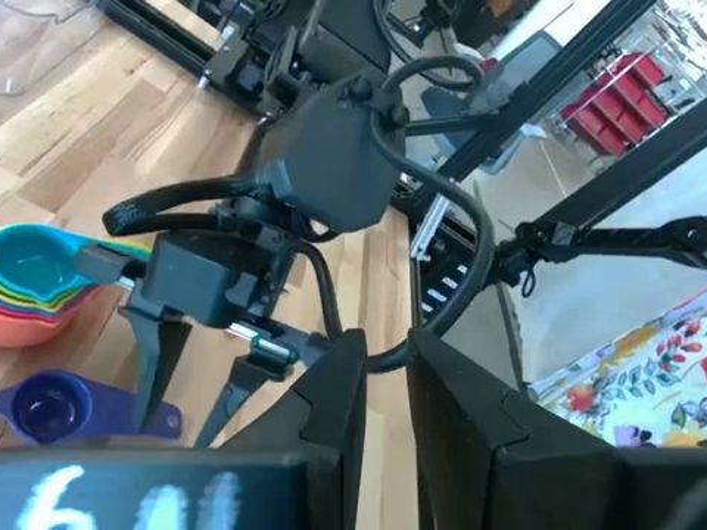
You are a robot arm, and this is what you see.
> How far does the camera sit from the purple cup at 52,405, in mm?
343mm
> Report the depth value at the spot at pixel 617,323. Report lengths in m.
2.28m
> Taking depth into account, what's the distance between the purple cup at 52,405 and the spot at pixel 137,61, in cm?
50cm
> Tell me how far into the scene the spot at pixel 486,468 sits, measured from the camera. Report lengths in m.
0.06m
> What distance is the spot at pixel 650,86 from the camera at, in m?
4.60m
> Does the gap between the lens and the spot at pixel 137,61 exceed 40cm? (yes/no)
yes
